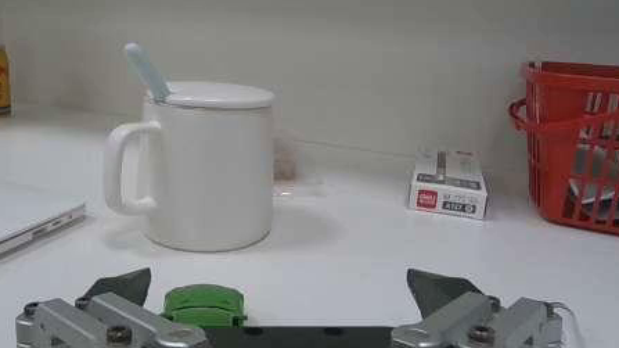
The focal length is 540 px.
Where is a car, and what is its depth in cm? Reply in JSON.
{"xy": [204, 304], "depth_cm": 24.4}
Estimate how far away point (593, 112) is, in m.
0.381
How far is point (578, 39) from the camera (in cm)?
52.0
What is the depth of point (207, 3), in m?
0.668
